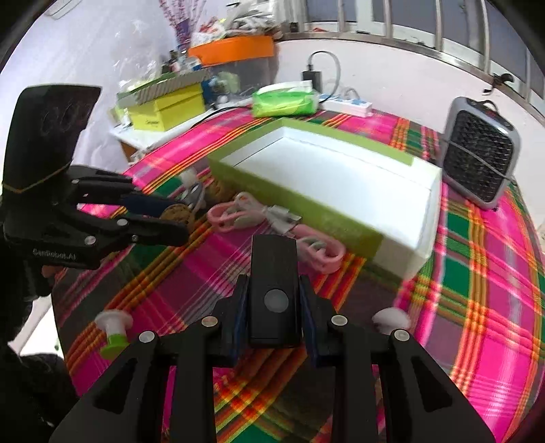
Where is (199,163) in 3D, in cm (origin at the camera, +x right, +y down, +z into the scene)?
(-11.0, -9.9, 29.4)

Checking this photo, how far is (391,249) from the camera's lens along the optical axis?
0.132 metres

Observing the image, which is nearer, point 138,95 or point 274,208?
point 274,208

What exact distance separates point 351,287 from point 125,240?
159 millimetres

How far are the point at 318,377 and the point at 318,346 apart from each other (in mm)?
63

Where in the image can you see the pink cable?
[316,250]

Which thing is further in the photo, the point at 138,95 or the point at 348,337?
the point at 138,95

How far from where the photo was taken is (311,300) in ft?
0.304

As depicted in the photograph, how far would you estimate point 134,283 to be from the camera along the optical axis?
0.161m

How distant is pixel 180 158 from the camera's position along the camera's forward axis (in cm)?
31.5

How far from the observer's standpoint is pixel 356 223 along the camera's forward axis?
0.465 feet

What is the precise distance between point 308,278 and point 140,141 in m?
0.568

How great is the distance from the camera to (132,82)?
35.7 cm

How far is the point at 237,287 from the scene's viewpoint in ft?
0.345

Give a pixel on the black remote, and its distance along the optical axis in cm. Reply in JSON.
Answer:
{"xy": [274, 283], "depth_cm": 10.8}

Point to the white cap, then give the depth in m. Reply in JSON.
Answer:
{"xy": [389, 318], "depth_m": 0.106}

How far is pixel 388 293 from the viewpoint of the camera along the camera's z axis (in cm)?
13.6

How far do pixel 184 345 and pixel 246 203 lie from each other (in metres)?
0.140

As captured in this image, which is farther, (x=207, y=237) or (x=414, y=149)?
(x=414, y=149)

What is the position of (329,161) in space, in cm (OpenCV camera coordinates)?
(7.7, -8.8, 25.8)
